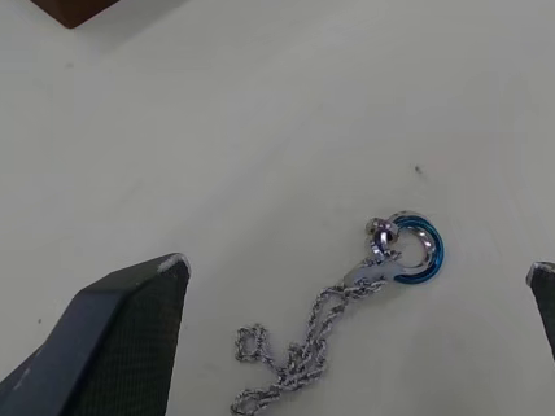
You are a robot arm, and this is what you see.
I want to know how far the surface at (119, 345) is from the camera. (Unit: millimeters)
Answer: 68
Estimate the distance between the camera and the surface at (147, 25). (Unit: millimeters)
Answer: 210
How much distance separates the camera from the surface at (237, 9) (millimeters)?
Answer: 215
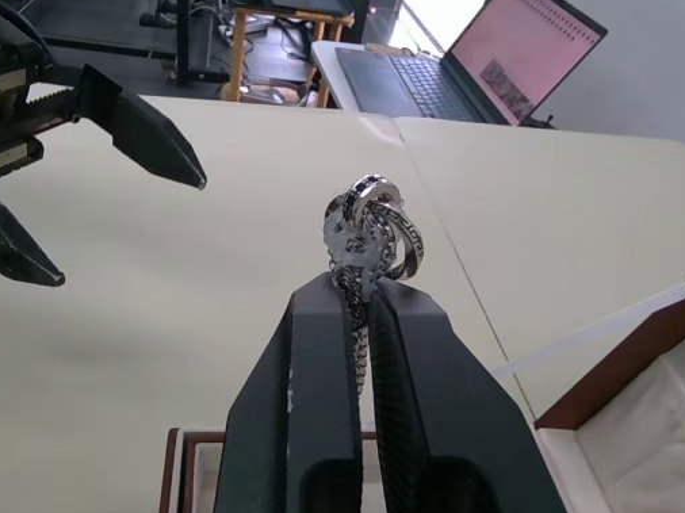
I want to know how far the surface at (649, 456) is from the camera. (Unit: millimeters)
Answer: 224
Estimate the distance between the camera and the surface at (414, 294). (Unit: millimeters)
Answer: 89
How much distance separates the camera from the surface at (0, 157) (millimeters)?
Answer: 210
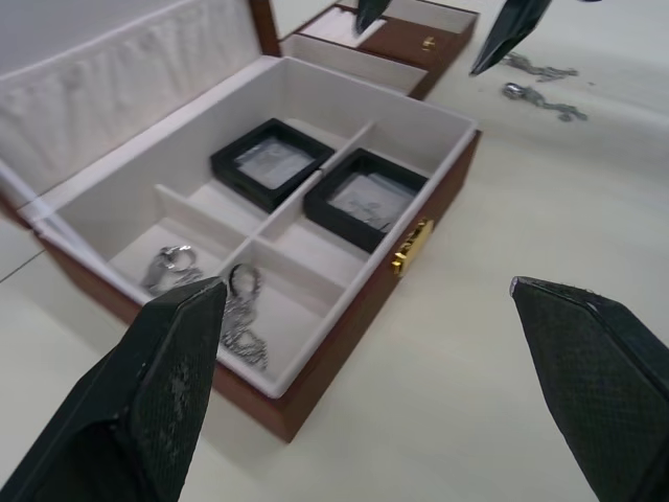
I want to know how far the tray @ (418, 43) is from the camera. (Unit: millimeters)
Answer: 410
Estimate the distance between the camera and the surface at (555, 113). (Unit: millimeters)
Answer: 380
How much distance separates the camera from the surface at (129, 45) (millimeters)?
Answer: 251
